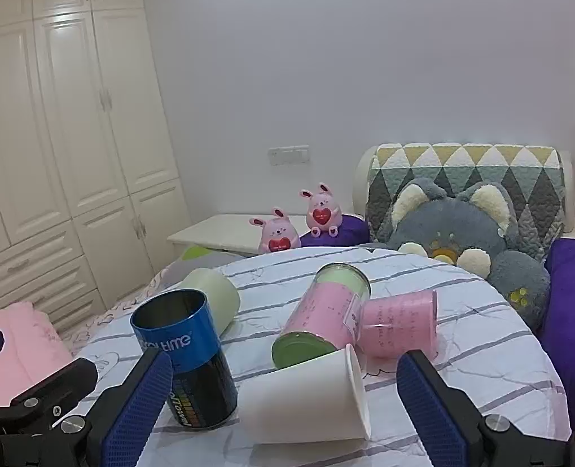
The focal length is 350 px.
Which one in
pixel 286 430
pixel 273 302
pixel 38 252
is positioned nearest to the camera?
pixel 286 430

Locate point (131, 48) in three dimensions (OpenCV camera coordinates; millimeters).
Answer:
(-991, -1218, 1866)

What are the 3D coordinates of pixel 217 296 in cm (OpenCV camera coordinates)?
(-8.1, 7.3, 39.2)

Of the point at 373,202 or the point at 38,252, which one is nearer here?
the point at 373,202

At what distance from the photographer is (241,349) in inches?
14.68

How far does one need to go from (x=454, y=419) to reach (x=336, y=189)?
1481 millimetres

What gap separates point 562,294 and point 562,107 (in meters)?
0.678

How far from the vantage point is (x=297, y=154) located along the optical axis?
1592 millimetres

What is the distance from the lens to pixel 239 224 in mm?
1787

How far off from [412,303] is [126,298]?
6.746 feet

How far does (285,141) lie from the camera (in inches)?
62.93

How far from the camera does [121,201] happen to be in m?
1.944

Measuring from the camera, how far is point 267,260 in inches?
23.85

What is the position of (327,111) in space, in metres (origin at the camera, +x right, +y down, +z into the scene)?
(0.168, -0.515, 1.405)

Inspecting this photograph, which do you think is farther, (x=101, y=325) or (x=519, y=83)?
(x=101, y=325)

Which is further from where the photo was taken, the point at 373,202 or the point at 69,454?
the point at 373,202

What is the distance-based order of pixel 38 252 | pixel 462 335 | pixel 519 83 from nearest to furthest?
pixel 462 335
pixel 519 83
pixel 38 252

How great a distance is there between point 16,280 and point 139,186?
3.125ft

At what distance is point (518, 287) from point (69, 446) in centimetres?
87.0

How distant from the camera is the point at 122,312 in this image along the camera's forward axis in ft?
4.705

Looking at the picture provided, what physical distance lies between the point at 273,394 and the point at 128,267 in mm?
2029

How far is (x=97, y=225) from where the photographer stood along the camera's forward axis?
1.835 metres

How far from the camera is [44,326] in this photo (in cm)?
104.3
